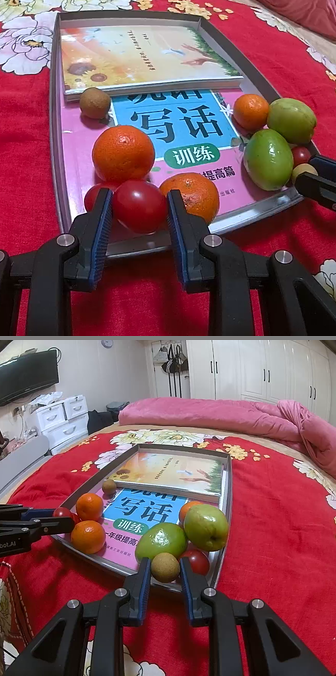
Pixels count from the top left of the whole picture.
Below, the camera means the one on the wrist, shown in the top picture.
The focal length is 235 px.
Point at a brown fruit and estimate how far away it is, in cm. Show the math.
Pixel: (94, 103)
Edges: (79, 103), (111, 106)
Size in pixels = √((111 − 79)² + (106 − 103)²) = 32 px
Actual size ≈ 2.6 cm
Depth = focal length × actual size / size in pixels = 235 × 2.6 / 32 = 19.1 cm
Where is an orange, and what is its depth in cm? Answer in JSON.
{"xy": [195, 192], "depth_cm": 13.2}
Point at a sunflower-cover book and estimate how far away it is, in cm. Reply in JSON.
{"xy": [143, 57], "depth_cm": 25.8}
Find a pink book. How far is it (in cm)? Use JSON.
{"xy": [185, 122], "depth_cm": 21.2}
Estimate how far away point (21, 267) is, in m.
0.065
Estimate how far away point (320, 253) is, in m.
0.144
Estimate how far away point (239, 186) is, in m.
0.177
